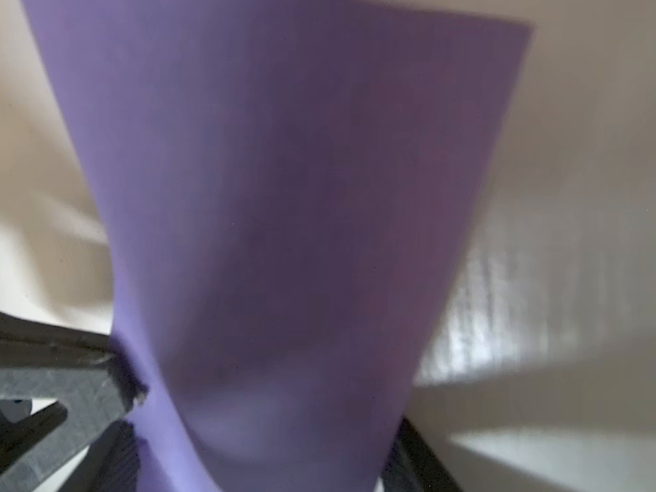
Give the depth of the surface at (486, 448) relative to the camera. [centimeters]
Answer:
9.4 cm.
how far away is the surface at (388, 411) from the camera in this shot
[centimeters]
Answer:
10.1 cm.
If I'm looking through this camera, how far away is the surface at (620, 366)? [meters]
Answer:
0.075 m.
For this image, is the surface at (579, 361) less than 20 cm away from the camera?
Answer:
Yep.
